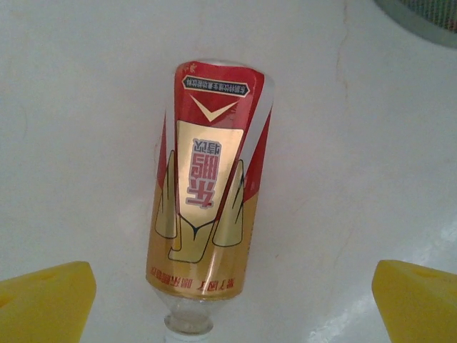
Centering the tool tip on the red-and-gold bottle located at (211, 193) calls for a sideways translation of 12 mm to the left.
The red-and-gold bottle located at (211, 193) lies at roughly 156 mm from the camera.
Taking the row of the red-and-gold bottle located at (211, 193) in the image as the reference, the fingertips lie below it.
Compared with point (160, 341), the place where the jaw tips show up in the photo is higher.
